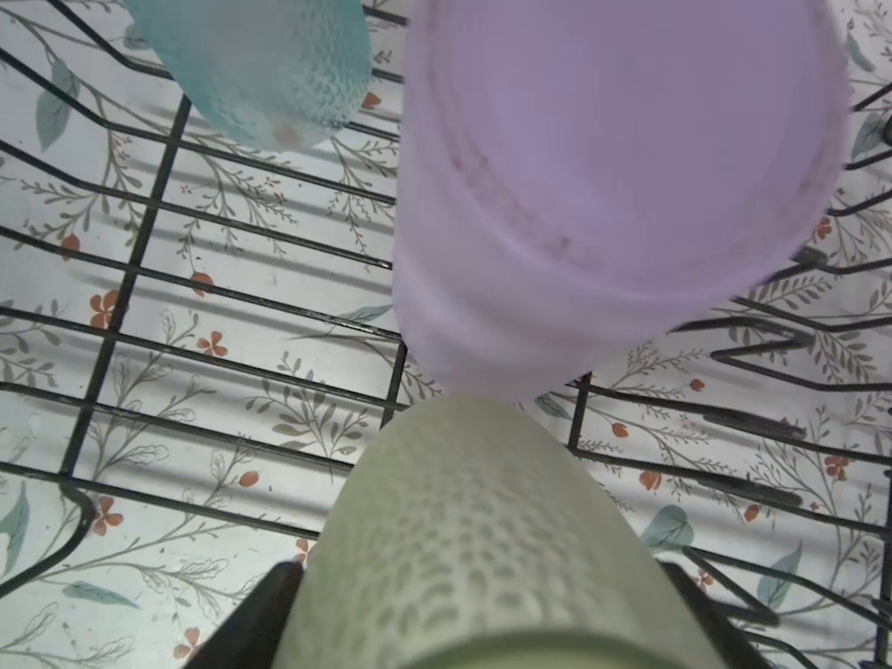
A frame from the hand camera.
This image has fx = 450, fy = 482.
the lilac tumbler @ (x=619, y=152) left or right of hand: right
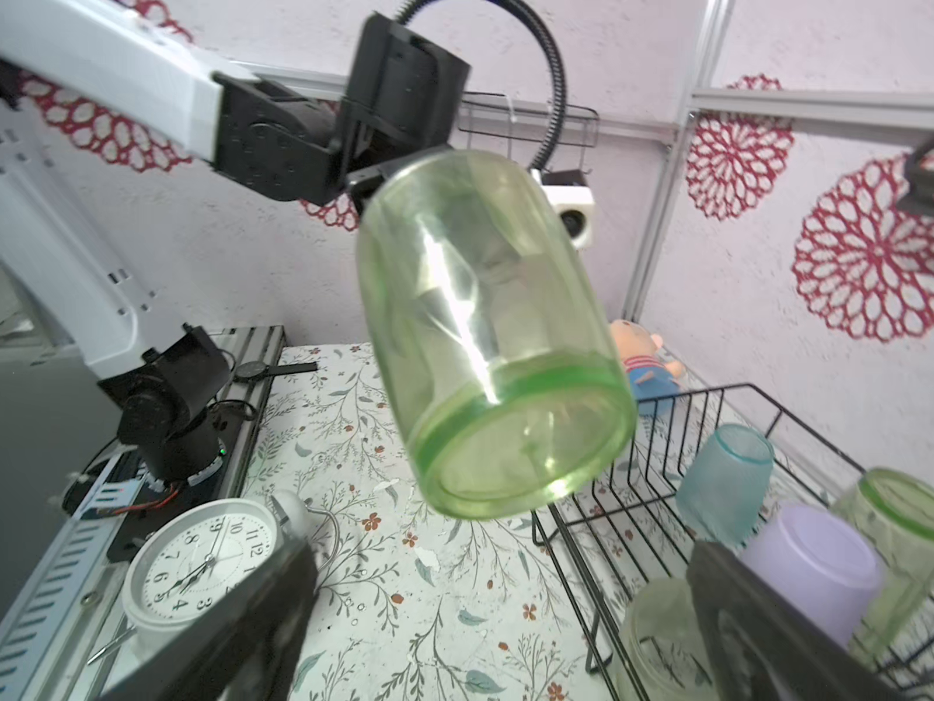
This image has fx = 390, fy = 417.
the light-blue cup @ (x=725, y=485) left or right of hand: right
